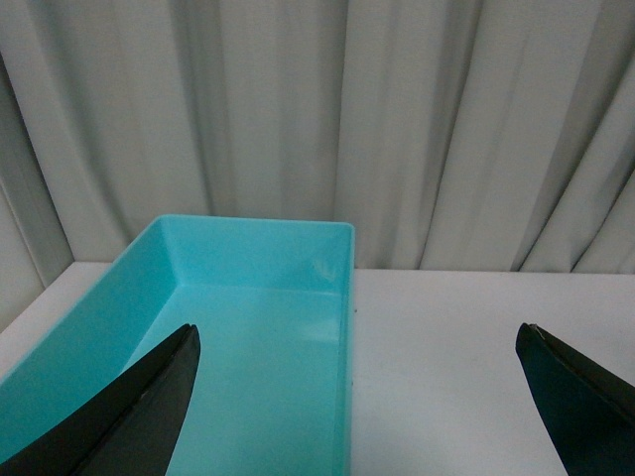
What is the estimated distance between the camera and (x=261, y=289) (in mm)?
522

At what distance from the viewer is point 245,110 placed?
444 millimetres

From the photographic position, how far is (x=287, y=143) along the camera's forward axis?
0.47 m

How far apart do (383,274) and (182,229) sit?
27.8 cm

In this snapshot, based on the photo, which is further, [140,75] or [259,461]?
[140,75]

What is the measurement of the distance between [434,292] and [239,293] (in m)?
0.26

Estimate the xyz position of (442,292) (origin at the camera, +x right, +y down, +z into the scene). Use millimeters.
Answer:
(167, 65, 530)

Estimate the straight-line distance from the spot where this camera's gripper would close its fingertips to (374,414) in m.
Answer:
0.31

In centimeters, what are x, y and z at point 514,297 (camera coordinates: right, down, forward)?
(26.3, 7.2, 52.4)

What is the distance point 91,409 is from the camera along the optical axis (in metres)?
0.07

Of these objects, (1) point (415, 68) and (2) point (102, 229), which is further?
(2) point (102, 229)

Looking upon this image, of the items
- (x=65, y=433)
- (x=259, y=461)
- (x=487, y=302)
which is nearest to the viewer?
(x=65, y=433)

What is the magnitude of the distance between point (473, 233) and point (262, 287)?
290mm

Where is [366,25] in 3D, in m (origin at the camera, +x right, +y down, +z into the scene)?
(0.049, -0.215, 0.386)

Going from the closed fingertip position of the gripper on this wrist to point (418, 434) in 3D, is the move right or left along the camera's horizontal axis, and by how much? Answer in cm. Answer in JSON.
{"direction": "right", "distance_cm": 8.2}

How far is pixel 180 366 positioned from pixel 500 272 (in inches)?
22.41

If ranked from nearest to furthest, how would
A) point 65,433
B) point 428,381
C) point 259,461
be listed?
point 65,433 → point 259,461 → point 428,381

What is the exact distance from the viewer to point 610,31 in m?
0.40

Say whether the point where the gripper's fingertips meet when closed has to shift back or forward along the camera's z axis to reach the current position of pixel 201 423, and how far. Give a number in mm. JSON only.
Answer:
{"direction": "forward", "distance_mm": 254}

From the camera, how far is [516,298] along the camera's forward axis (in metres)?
0.52

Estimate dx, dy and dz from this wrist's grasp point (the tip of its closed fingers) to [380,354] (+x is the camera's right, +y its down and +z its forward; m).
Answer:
(0.061, 0.100, 0.333)

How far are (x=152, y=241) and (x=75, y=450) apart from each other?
1.435 ft

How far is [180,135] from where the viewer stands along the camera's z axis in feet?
1.50

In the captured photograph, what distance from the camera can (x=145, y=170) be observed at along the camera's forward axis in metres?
0.49

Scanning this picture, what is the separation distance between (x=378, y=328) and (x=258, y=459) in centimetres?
20.1

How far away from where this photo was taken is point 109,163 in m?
0.49

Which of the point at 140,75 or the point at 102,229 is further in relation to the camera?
the point at 102,229
